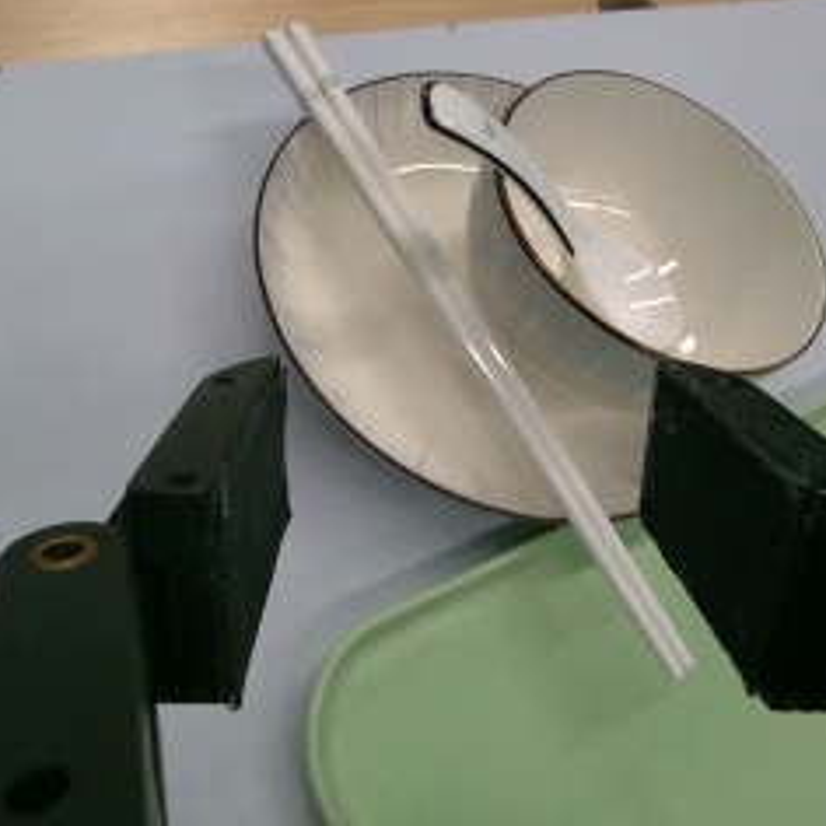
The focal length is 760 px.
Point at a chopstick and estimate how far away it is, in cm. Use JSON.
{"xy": [295, 57], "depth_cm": 27.0}
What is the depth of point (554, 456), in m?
0.223
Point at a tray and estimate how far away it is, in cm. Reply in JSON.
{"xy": [502, 715], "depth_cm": 21.9}
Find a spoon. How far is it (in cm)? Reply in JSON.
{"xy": [624, 288], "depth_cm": 26.1}
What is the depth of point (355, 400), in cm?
24.5
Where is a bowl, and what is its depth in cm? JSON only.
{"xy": [656, 169], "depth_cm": 26.8}
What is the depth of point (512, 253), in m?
0.208
